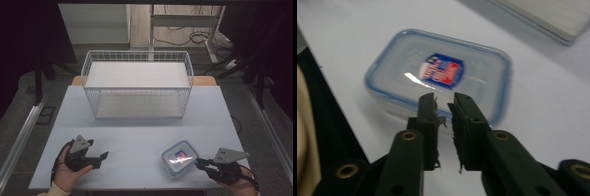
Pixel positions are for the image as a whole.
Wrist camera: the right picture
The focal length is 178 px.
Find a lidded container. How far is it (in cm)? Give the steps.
Pixel: (439, 75)
Edges: (373, 64), (504, 96)
Size in the image = √((504 - 373)² + (96 - 64)²) = 135 px
Real size ≈ 12.4 cm
Depth = focal length × real size / size in the image = 178 × 12.4 / 135 = 16.3 cm
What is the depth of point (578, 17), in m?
0.27
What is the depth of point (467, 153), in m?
0.08
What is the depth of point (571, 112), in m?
0.20
